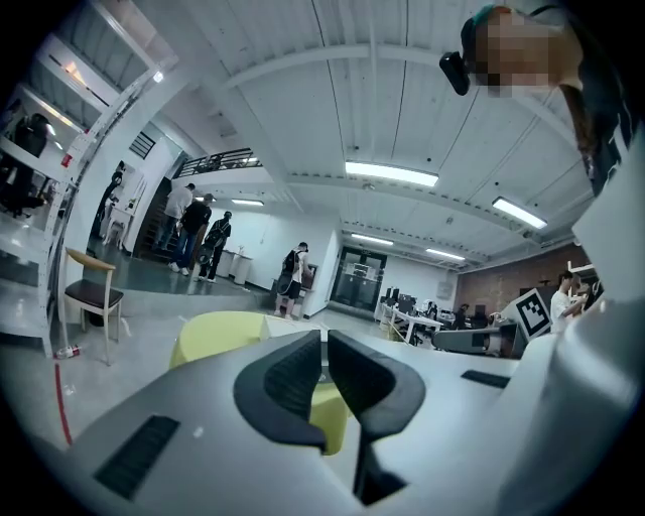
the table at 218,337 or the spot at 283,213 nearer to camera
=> The table at 218,337
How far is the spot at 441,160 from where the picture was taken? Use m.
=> Around 1.575 m
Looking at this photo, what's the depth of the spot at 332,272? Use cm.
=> Around 491.5 cm
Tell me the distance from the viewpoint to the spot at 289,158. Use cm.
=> Around 247.5 cm
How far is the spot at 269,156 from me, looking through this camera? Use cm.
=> Around 231.4 cm
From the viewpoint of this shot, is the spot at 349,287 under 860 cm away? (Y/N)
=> Y
